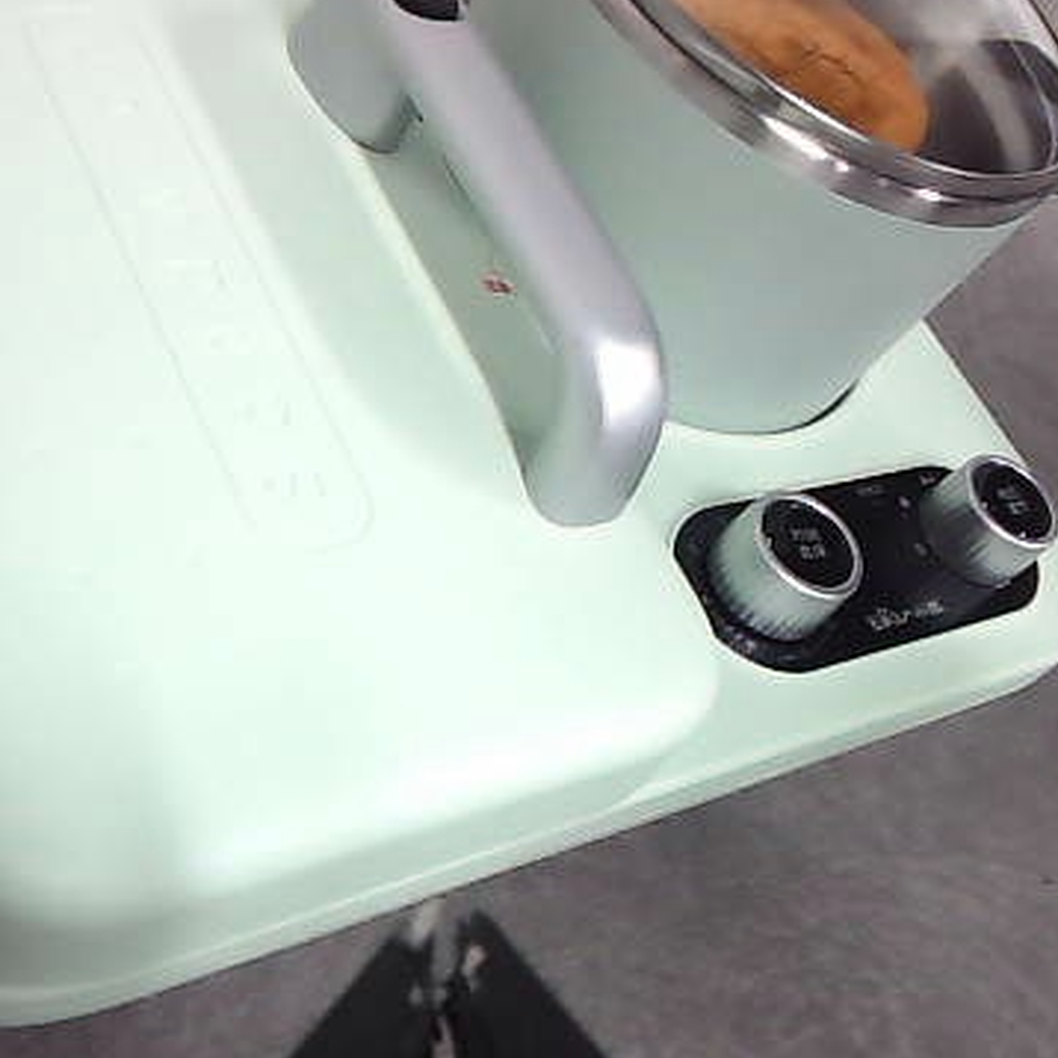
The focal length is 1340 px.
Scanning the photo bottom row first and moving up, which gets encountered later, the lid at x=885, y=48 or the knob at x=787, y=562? The lid.
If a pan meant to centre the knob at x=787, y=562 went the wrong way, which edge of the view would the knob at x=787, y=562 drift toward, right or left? Right.
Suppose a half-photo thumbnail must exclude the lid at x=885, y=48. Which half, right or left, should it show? Left.
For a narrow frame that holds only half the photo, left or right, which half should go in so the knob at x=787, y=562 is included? Right.
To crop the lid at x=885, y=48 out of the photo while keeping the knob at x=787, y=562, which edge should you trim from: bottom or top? Top.
